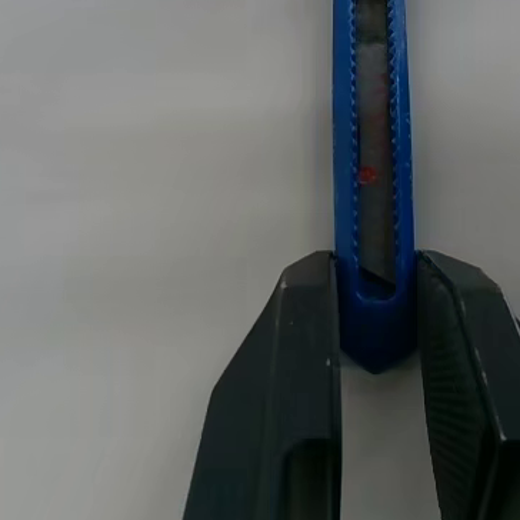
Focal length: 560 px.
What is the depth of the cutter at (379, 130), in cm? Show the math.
Physical span ≈ 1.4 cm
Edges: (333, 131), (410, 130)
Span in the image = sqrt((410 - 333)^2 + (131 - 130)^2) = 77 px
Depth = focal length * physical span / span in the image = 560 * 1.4 / 77 = 10.2 cm
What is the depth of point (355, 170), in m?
0.10
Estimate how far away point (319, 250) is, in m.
0.09
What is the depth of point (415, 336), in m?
0.09
